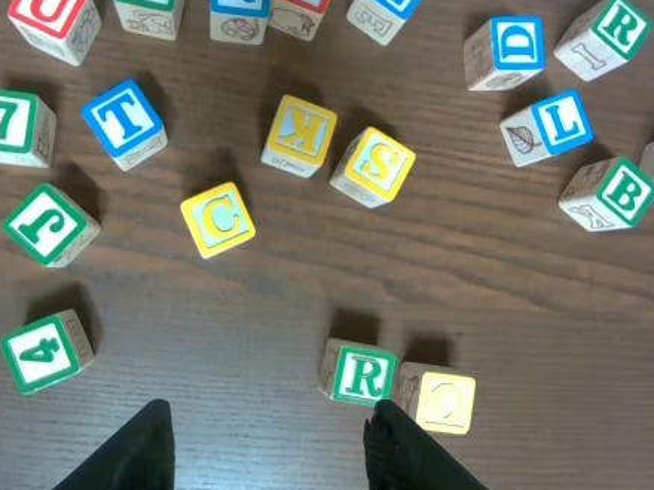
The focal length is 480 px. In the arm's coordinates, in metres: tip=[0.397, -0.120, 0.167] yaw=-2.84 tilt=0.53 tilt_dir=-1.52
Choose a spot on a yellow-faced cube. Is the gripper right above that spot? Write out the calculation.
Yellow-faced cube: at (442, 401)
Where the gripper would land: (219, 336)
Gap right in the picture ≈ 0.114 m
Gap up in the picture ≈ -0.031 m
Picture right, in the arm's axes = (cos(yaw), sin(yaw)) = (cos(-2.84), sin(-2.84)) = (-0.955, -0.297)
Picture up, in the arm's axes = (-sin(yaw), cos(yaw)) = (0.297, -0.955)
Move = gap right · picture right + gap up · picture up = 0.114 · (-0.955, -0.297) + (-0.031) · (0.297, -0.955) = (-0.118, -0.004) m
Target = tip + move = (0.397, -0.120) + (-0.118, -0.004) = (0.279, -0.124) m
Length of the move = √((-0.118)² + (-0.004)²) = 0.118 m
Lined up (within 0.02 m)? 0.118 ≥ 0.02, so no
